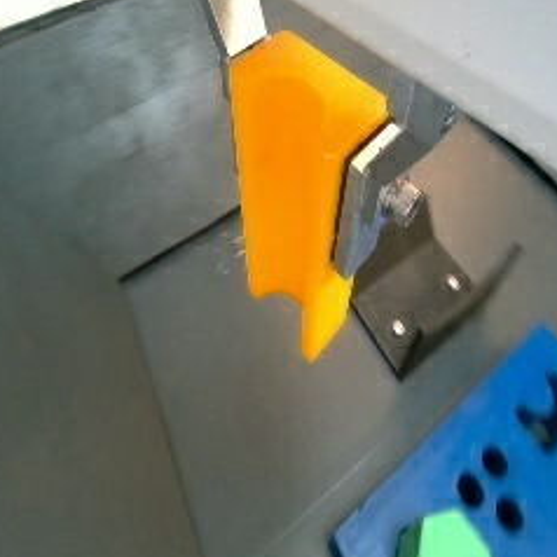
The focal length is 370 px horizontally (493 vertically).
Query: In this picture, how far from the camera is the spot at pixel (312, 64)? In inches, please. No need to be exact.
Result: Approx. 5 in.
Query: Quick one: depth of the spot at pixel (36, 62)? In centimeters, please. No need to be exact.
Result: Approx. 36 cm.
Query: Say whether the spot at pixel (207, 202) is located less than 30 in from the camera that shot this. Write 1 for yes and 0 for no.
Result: 1
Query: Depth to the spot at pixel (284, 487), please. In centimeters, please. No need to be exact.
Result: Approx. 31 cm.
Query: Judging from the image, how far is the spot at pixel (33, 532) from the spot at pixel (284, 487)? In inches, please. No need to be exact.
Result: Approx. 7 in.
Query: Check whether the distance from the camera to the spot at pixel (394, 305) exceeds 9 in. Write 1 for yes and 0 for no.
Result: 1
